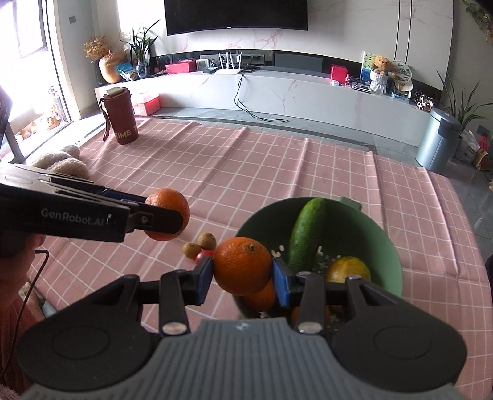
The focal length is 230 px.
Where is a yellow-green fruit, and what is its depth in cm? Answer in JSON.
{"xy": [344, 267], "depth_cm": 23.7}
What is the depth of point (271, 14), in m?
1.240
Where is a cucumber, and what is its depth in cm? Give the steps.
Pixel: (307, 232)
Endpoints: (291, 231), (321, 238)
Size in the image = sqrt((321 - 291)**2 + (238 - 231)**2) = 31 px
True size ~ 3.6 cm
Depth = focal length * true size / size in the image = 230 * 3.6 / 31 = 26.7 cm
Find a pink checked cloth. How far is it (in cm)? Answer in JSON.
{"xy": [230, 171], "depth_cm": 47.4}
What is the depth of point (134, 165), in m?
0.513
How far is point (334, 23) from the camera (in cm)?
121.1
